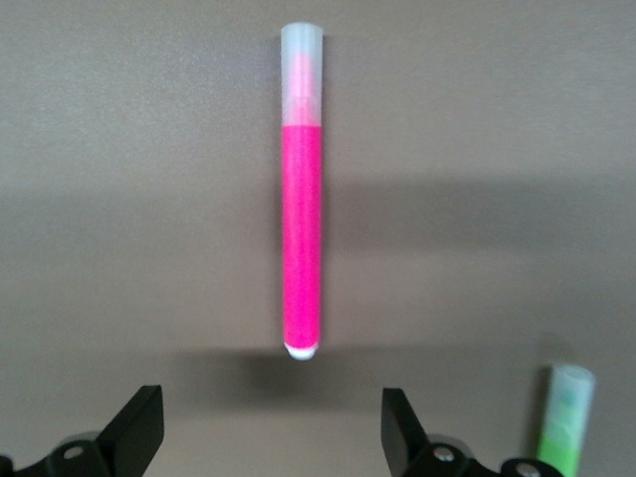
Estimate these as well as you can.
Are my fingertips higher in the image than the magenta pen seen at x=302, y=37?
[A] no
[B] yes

[A]

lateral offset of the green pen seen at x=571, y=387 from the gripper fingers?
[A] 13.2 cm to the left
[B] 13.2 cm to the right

[B]

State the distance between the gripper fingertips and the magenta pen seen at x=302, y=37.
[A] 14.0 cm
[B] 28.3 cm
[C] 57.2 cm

[A]

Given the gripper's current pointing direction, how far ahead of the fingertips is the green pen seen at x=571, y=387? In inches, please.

0.6 in

